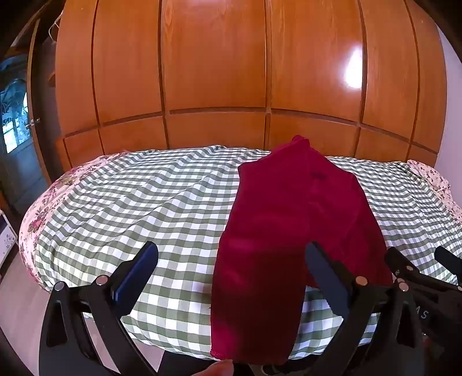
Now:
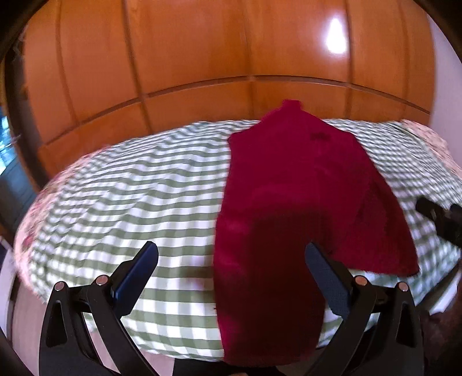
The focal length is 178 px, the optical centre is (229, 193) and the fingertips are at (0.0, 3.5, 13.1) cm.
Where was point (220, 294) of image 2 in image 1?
[217, 298]
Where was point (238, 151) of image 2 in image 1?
[246, 179]
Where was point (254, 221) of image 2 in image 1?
[252, 242]
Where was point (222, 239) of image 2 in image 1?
[223, 254]
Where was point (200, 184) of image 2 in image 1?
[210, 205]
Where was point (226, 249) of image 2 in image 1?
[226, 262]
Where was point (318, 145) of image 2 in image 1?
[317, 181]
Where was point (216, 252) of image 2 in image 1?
[217, 263]
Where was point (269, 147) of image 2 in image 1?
[274, 181]
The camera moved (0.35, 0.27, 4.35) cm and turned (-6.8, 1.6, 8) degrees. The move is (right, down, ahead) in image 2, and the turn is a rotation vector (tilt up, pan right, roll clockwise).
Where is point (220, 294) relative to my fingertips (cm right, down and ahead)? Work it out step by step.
In image 1: (217, 298)
Lens distortion: too large to triangulate
Depth ≈ 14.2 cm
Right of the camera ≈ -0.8 cm
Down from the camera ≈ 9.1 cm
From the fingertips = (right, down, depth) − fingertips = (-0.8, 9.1, 14.2) − (0.0, 3.5, 13.1) = (-0.8, 5.6, 1.1) cm
Is that point where the fingertips would close? no
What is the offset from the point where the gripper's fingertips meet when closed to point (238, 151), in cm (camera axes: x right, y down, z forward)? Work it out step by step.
In image 1: (246, 179)
Lens distortion: small
Without the rotation = (246, 179) rotated by (6.8, -1.6, -8) degrees = (238, 156)
Parallax in y = 156 − 151 = 5 px, too small to triangulate
Depth ≈ 30.9 cm
Right of the camera ≈ 1.5 cm
Down from the camera ≈ -7.5 cm
From the fingertips = (right, down, depth) − fingertips = (1.5, -7.5, 30.9) − (0.0, 3.5, 13.1) = (1.5, -11.0, 17.8) cm
Is that point where the fingertips would close? no
